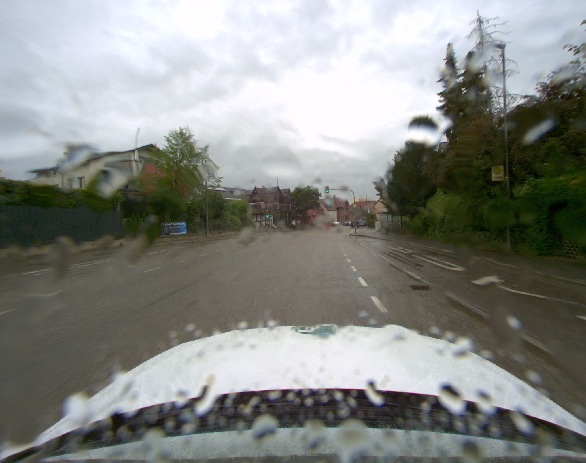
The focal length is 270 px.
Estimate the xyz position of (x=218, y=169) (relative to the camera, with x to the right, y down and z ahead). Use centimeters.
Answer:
(-737, -615, 2769)

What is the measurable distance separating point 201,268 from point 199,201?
663 inches

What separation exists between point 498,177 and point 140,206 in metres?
21.6

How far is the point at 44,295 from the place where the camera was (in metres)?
6.17

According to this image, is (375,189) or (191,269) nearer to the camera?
(191,269)

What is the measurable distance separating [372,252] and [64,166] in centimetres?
3408

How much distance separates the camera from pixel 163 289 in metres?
6.66

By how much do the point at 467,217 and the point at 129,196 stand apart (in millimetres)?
21564

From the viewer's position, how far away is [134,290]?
6620mm

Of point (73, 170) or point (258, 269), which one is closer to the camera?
point (258, 269)

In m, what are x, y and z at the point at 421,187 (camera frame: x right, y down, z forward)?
(10.62, -3.57, 21.95)

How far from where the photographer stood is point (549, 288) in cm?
556

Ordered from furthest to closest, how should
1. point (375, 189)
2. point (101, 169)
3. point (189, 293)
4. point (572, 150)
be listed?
point (101, 169) → point (375, 189) → point (572, 150) → point (189, 293)

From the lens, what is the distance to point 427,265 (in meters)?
9.27

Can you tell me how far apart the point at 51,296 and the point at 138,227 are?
13.7 metres

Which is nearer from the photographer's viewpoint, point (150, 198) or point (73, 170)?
point (150, 198)

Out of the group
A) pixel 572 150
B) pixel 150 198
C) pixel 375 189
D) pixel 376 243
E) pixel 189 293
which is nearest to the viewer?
pixel 189 293

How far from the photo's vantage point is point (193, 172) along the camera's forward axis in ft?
82.8

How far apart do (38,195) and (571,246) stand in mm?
20269

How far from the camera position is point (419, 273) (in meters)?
7.86

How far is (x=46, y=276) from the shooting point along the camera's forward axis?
27.6ft

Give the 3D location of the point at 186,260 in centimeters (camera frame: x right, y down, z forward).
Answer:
(-434, 116, 1169)

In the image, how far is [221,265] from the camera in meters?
10.3
